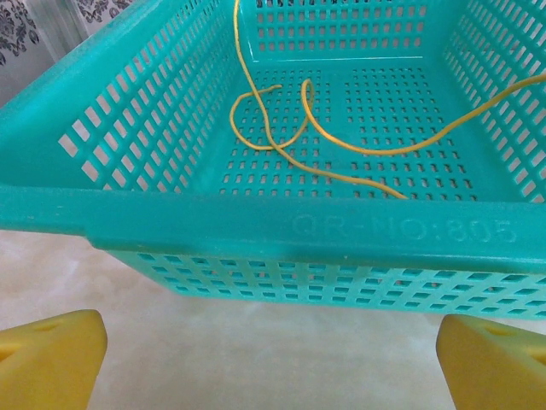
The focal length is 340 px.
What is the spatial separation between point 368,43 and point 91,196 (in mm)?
334

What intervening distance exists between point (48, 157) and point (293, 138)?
0.17 m

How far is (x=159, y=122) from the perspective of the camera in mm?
199

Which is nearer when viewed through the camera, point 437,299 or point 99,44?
point 437,299

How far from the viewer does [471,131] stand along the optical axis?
0.808ft

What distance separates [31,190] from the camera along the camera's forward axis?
8.8 centimetres

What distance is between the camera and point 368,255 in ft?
0.23

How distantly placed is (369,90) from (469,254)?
0.27 metres

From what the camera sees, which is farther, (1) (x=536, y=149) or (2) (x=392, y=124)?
(2) (x=392, y=124)

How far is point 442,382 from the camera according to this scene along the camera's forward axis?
14.2 centimetres

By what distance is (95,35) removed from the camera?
0.17 metres

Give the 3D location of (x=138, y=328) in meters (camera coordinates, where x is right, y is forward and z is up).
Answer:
(-0.066, 0.171, -0.062)

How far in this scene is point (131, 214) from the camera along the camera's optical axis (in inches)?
3.15

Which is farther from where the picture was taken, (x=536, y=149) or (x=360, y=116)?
(x=360, y=116)

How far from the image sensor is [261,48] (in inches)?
13.91

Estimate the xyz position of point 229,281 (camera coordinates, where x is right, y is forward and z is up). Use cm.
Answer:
(-1.6, 14.2, -3.1)
